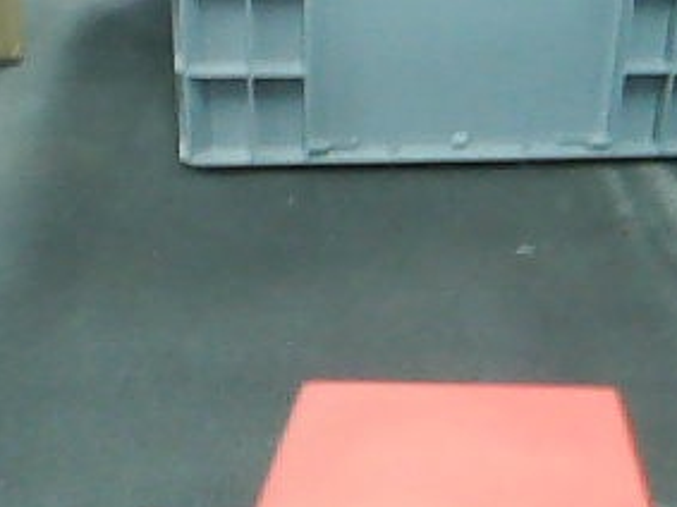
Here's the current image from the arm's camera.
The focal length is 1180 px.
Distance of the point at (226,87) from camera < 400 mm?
no

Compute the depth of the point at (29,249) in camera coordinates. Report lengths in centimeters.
That's 71.6 cm.

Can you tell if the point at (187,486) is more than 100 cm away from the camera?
no

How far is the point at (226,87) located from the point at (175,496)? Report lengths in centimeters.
About 36.5 cm apart.

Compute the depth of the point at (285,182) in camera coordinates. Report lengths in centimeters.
Around 81.0 cm.

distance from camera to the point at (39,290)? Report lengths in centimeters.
It's 67.1 cm away.

